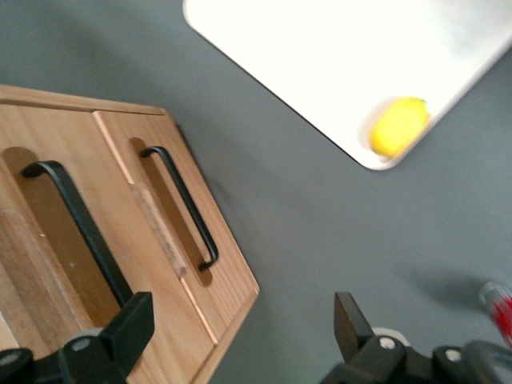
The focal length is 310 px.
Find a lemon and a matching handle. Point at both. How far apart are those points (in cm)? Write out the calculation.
Lemon: at (404, 120), depth ≈ 37.2 cm
Matching handle: at (152, 150), depth ≈ 38.3 cm
Gap in the image plane ≈ 31.1 cm
Depth gap = 38.3 - 37.2 = 1.1 cm
Total distance = sqrt(gap in the image plane^2 + depth gap^2) = sqrt(31.1^2 + 1.1^2) = 31.1 cm
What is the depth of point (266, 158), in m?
0.480
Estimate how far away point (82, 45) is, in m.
0.528
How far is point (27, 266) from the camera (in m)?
0.224
